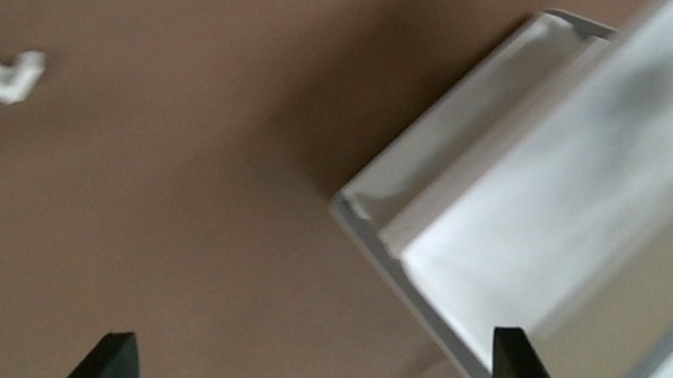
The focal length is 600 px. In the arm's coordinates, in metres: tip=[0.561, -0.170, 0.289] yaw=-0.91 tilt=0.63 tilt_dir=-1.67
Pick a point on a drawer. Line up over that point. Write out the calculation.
Drawer: pixel (599, 218)
Where the gripper would land: (129, 23)
Gap right in the image: about 0.278 m
Gap up in the image: about -0.150 m
Image right, in the arm's axes = (cos(yaw), sin(yaw)) = (cos(-0.91), sin(-0.91)) = (0.614, -0.790)
Image up, in the arm's axes = (-sin(yaw), cos(yaw)) = (0.790, 0.614)
Move = gap right * image right + gap up * image up = 0.278 * (0.614, -0.790) + (-0.150) * (0.790, 0.614) = (0.052, -0.312) m
Target = tip + move = (0.561, -0.170) + (0.052, -0.312) = (0.613, -0.482) m
Length of the move = sqrt(0.052^2 + (-0.312)^2) = 0.316 m
Lined up to begin with (within 0.02 m)? 0.316 >= 0.02, so no
